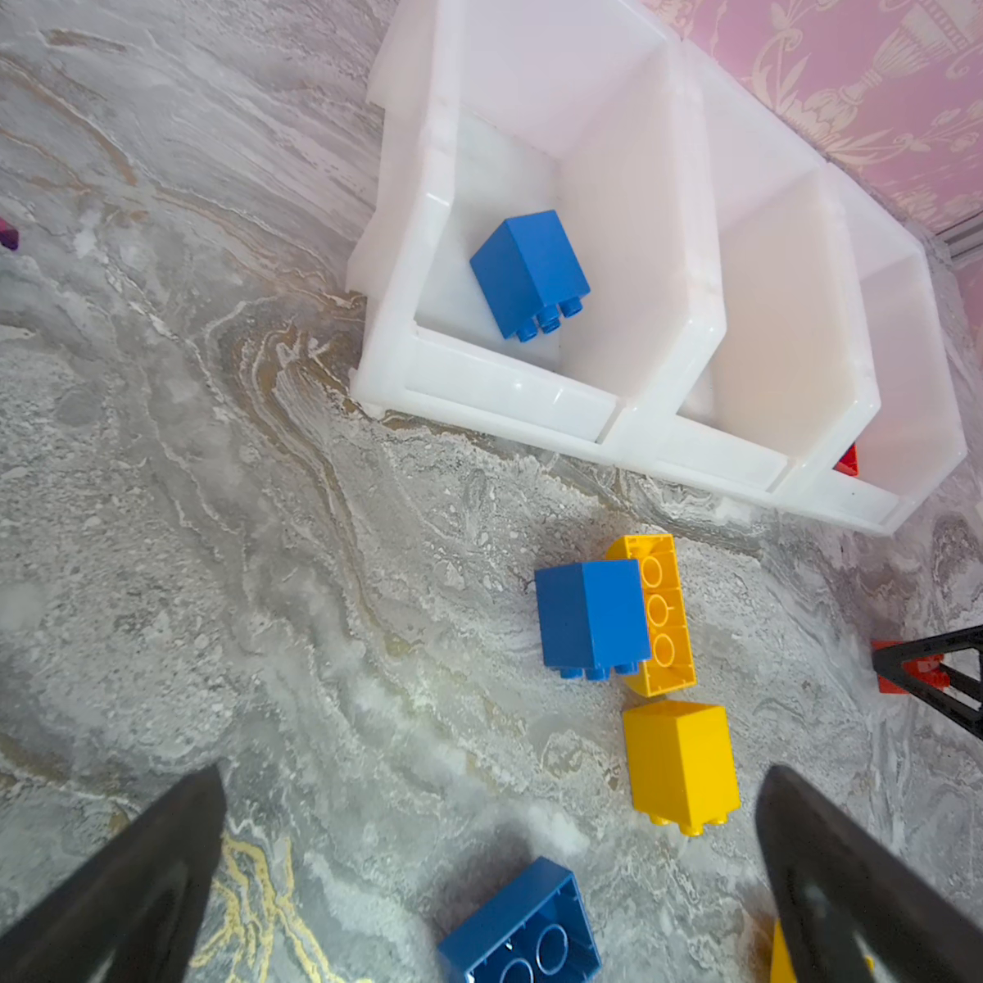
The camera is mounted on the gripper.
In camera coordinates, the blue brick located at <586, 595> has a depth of 8.4 in.
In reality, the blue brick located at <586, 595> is 1.7 in wide.
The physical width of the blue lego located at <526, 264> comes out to 1.7 in.
